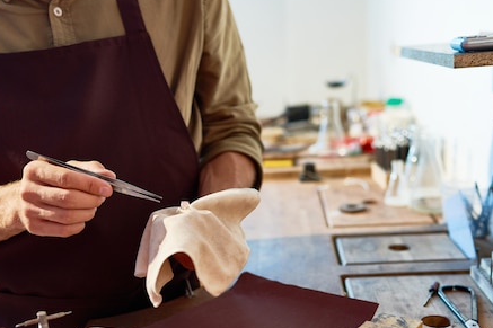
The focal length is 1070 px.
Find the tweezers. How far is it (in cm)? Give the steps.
Position in the image: (109, 179)
Endpoints: (27, 151), (160, 200)
Size in the image = sqrt((160 - 27)^2 + (200 - 151)^2) = 142 px
Actual size: about 15.0 cm
Distance = focal length * actual size / size in the image = 1070 * 15.0 / 142 = 113.0 cm
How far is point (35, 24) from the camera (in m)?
1.308
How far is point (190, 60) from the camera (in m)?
1.359
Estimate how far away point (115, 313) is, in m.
1.322
